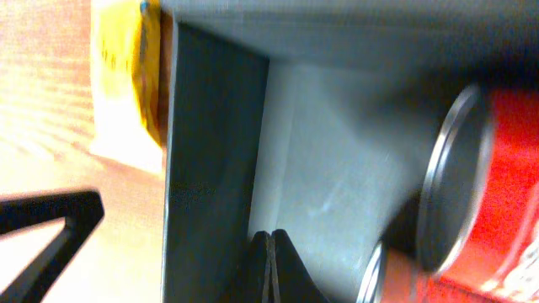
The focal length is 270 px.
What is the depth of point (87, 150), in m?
0.237
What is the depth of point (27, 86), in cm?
25.7
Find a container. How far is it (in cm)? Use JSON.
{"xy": [477, 225], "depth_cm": 7.1}
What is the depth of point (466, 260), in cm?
7.7
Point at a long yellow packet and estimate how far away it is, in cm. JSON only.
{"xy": [126, 34], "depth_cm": 16.2}
